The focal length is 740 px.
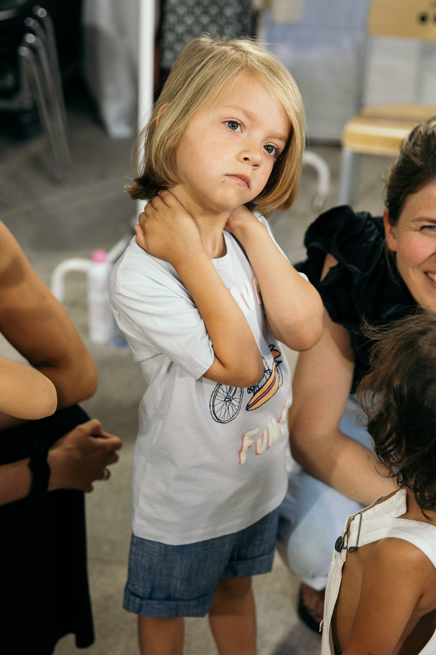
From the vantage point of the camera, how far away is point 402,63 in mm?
3741

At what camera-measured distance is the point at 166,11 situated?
2.51m

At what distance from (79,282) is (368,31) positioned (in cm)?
155

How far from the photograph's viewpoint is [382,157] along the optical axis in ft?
12.9

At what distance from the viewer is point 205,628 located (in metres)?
1.49

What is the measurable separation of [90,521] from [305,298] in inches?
37.4

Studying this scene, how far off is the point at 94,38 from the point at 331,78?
128cm

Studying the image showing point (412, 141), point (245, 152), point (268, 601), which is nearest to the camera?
point (245, 152)

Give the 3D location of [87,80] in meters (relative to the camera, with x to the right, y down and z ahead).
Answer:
(-0.77, -1.46, 4.34)

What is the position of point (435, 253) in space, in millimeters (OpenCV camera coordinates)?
(344, -117, 1165)

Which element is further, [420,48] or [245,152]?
[420,48]

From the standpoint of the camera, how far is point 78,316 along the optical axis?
8.39 feet

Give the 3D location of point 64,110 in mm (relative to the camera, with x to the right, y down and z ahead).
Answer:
(-878, -1238, 4191)

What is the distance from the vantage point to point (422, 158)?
45.8 inches

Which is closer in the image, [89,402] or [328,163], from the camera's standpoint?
[89,402]

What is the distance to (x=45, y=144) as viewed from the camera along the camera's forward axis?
152 inches

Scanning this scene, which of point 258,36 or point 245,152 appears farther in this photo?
point 258,36

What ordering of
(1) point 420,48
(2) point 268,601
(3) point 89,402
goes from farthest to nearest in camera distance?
1. (1) point 420,48
2. (3) point 89,402
3. (2) point 268,601

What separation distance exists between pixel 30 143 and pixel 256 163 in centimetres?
321

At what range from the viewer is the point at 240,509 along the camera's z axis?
1.12m

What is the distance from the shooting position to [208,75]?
3.08 ft

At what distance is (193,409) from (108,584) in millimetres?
719

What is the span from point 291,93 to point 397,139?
1874 mm
